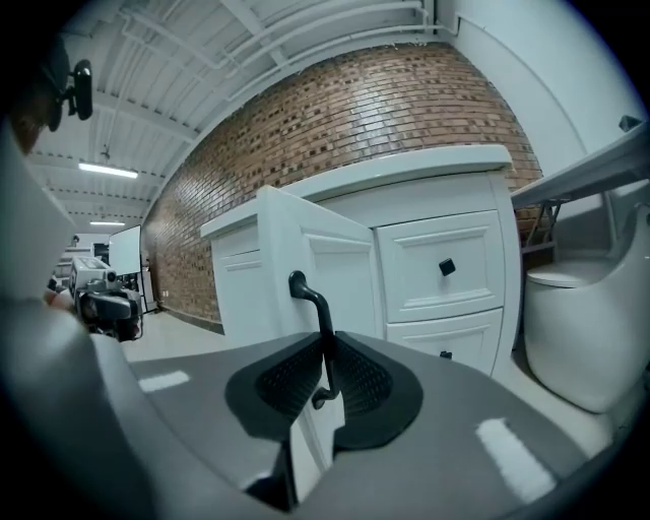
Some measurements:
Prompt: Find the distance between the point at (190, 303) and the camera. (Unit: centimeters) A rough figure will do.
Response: 154

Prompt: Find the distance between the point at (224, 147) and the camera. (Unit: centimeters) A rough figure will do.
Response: 122

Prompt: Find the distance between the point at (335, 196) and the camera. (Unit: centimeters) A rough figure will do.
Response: 35

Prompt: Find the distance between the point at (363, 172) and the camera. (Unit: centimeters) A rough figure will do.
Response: 29

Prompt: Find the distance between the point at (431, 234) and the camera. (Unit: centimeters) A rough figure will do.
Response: 26

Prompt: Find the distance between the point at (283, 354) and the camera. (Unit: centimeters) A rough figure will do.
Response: 7

